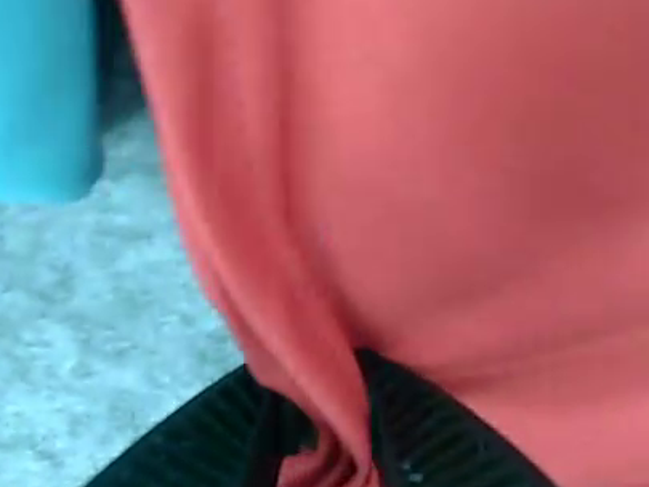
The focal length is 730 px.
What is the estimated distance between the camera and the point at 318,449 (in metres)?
0.118

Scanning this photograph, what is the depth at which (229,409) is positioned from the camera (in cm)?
10.4

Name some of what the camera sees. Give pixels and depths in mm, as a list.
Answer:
- red shirt [532, 127]: 88 mm

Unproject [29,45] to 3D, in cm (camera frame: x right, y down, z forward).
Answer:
(-2.5, -1.7, 6.2)

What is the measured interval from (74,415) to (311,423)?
0.140ft

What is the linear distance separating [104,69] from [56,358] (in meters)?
0.053

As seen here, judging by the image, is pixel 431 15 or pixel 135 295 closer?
pixel 431 15

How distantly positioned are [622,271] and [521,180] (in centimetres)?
2.1

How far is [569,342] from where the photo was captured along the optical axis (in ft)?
0.357

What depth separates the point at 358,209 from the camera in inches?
3.77

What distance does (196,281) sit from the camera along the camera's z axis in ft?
0.359

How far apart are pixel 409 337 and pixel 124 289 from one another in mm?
43

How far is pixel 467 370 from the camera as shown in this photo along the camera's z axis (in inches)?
4.49

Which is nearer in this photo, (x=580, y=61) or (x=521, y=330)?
(x=580, y=61)

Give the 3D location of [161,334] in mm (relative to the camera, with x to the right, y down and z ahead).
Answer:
(-26, 14, 116)

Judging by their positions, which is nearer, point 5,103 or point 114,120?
point 5,103

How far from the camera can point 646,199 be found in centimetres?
9.3

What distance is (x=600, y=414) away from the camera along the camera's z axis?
117 millimetres
